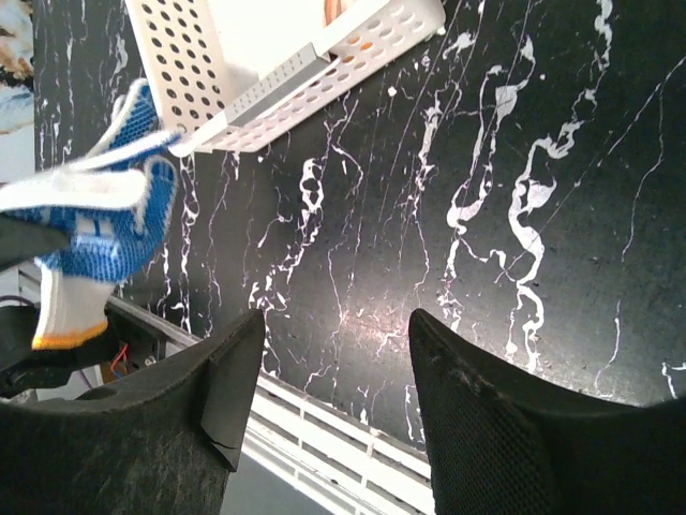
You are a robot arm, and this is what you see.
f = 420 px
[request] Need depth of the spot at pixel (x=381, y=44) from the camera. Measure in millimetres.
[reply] 266 mm
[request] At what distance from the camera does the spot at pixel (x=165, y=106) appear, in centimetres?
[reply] 31.5 cm
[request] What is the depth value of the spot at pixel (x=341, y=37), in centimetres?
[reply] 22.3 cm
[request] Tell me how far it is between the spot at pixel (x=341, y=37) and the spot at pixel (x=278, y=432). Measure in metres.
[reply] 0.339 m
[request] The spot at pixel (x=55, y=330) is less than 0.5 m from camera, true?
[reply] yes
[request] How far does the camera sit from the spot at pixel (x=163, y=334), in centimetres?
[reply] 48.6 cm
